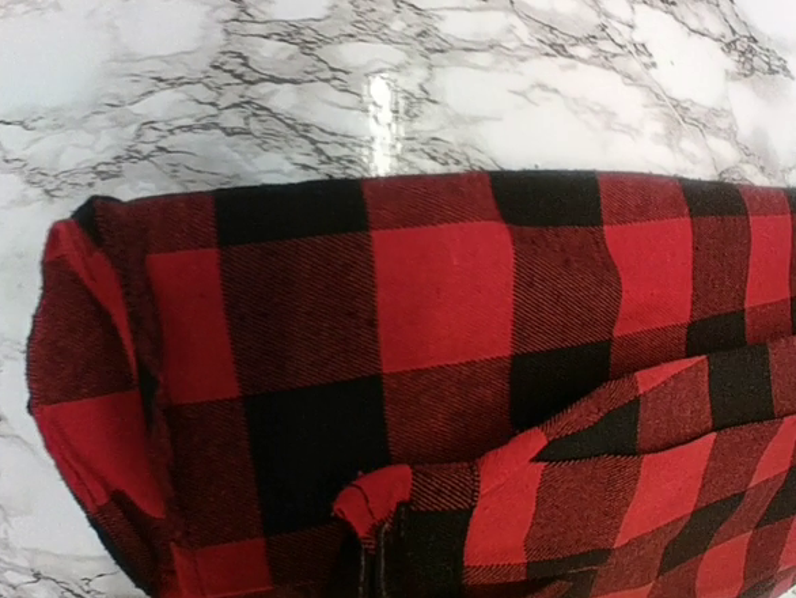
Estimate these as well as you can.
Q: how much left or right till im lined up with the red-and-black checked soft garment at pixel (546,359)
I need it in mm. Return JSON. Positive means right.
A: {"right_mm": 53}
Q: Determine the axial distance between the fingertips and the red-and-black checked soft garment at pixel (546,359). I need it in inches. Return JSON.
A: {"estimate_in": 2.1}
